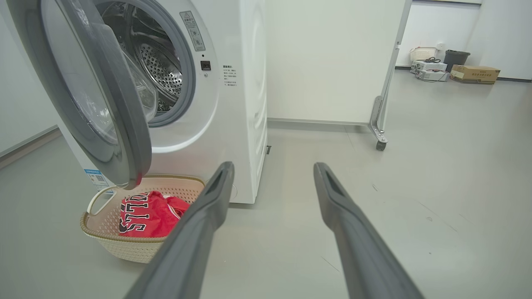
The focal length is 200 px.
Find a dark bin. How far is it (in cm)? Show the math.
Pixel: (457, 62)
Edge pixels: (444, 59), (464, 63)
Size in the image = sqrt((464 - 444)^2 + (63 - 59)^2) = 20 px
Physical size ≈ 22.0 cm
Distance from the camera = focal length * physical size / size in the image = 200 * 22.0 / 20 = 220.0 cm
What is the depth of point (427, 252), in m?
0.548
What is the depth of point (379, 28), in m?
0.888
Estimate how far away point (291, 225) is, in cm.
64.0
